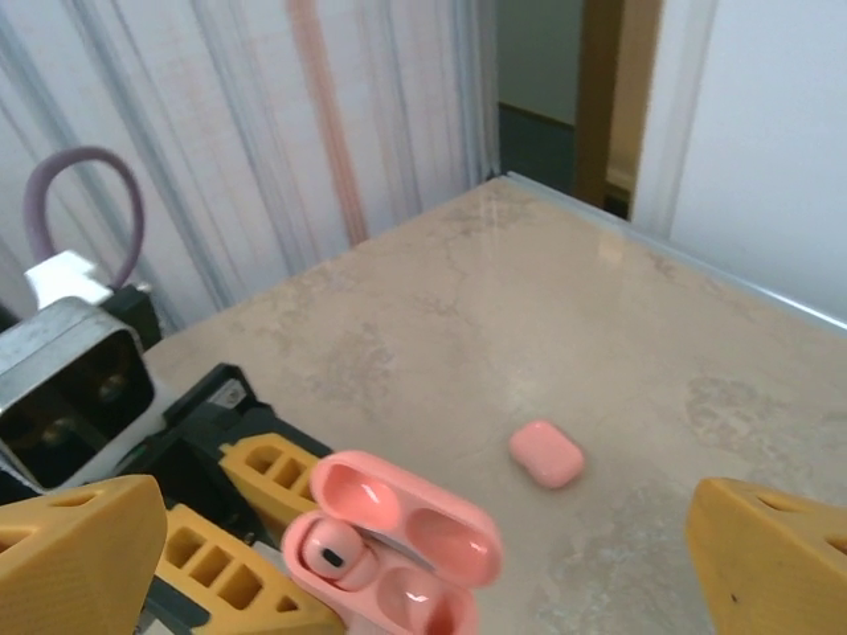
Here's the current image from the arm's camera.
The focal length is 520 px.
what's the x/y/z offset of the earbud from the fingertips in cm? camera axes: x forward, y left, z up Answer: (5.2, 2.4, -3.4)
